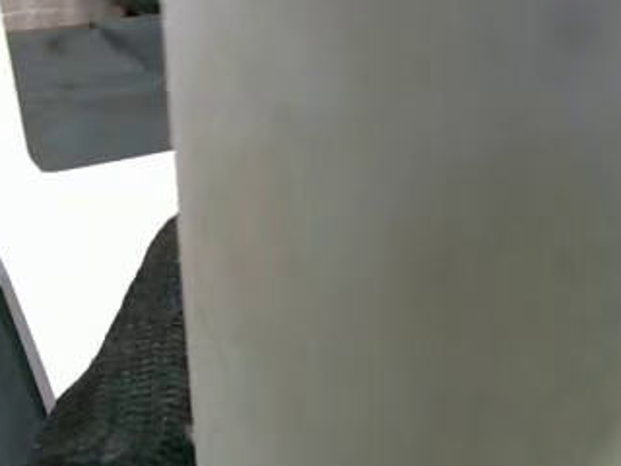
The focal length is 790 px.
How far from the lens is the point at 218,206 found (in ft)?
0.20

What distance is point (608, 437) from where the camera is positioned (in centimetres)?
6.1

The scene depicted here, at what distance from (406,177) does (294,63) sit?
0.01m

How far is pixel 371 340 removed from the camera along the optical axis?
59 millimetres

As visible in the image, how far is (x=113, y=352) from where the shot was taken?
72mm

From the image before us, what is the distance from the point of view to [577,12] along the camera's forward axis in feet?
0.15

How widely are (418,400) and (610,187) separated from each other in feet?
0.07

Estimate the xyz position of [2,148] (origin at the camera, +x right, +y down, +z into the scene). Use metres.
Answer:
(-0.121, -0.033, 0.304)

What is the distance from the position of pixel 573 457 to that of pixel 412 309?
0.02 m

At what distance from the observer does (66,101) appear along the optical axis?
512 millimetres

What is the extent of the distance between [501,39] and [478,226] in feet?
0.04

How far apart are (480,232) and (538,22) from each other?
1.4cm

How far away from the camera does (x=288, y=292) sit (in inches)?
2.37

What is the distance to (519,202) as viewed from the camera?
2.07 inches

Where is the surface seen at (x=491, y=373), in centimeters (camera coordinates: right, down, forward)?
(1.3, 1.0, 5.8)

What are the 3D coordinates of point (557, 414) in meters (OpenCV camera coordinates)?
(0.018, 0.013, 0.060)

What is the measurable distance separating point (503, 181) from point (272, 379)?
2.5 centimetres

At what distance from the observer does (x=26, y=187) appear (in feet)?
1.04
